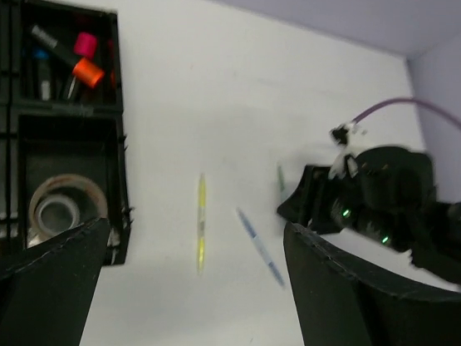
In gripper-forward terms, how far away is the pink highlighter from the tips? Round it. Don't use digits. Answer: Thirty-six centimetres
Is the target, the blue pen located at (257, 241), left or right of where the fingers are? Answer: Right
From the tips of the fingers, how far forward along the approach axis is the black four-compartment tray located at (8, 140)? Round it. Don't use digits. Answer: Seventeen centimetres
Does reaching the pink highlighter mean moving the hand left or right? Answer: Left
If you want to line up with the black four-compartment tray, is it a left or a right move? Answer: Left
